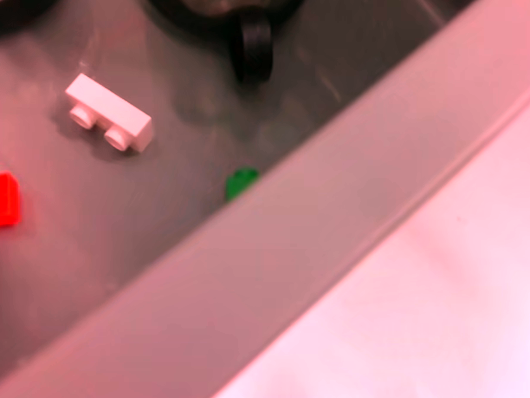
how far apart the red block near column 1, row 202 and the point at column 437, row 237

167 millimetres.

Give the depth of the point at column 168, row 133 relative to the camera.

217 millimetres.

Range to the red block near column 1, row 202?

188 millimetres.

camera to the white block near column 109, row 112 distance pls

200 millimetres.

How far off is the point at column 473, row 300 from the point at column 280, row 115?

108 millimetres.

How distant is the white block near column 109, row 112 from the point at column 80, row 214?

40 millimetres.

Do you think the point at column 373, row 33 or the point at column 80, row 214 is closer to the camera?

The point at column 80, row 214.

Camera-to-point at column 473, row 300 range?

210 millimetres.

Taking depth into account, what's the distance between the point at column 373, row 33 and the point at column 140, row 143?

117 millimetres.

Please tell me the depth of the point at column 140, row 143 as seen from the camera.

207 millimetres.

